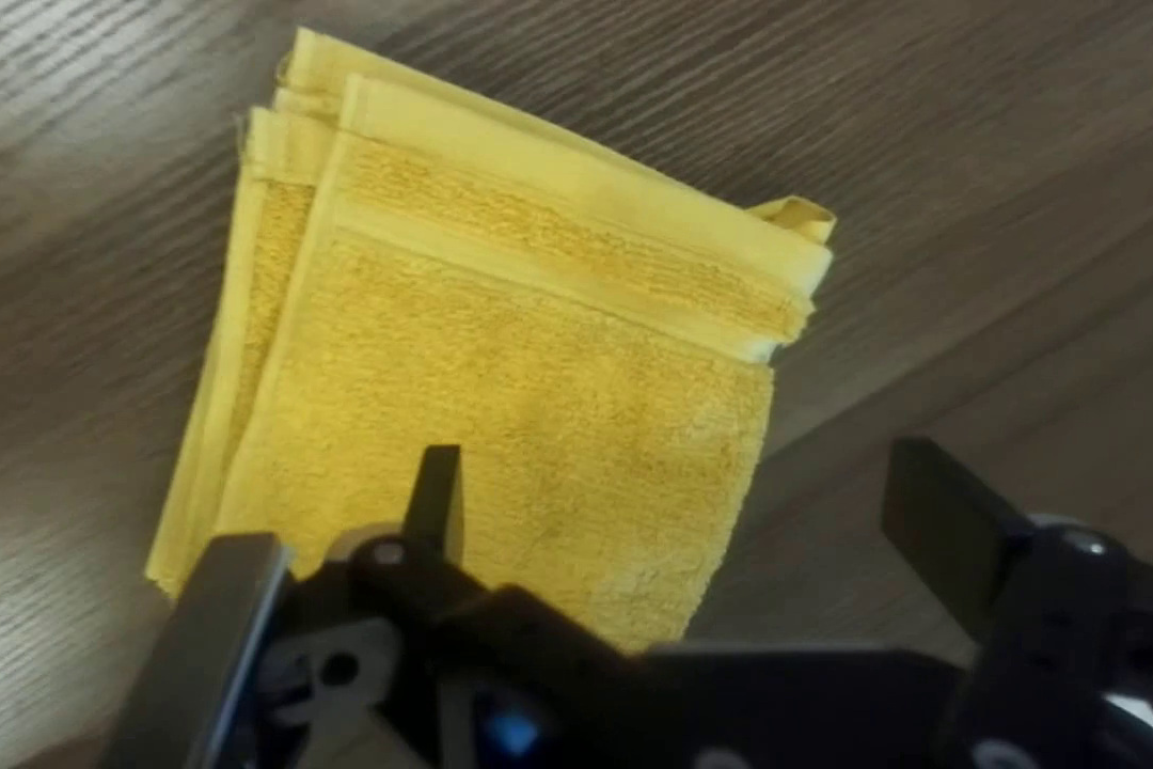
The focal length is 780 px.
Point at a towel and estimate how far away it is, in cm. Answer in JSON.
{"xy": [500, 297], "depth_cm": 22.3}
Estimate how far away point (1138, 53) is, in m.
0.257
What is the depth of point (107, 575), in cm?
25.2
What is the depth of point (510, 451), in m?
0.234
